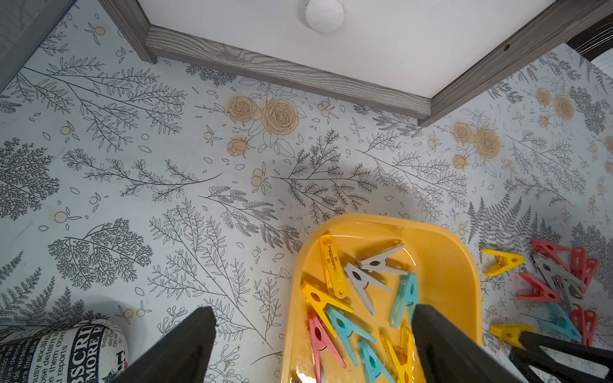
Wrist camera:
**To get my fingers lined up with the newsprint-patterned roll at x=59, y=354, which way and how far do I move sideways?**
0.17 m left.

**What distance along the pointing axis separates the jaws from the newsprint-patterned roll at x=59, y=354?**
0.02 m.

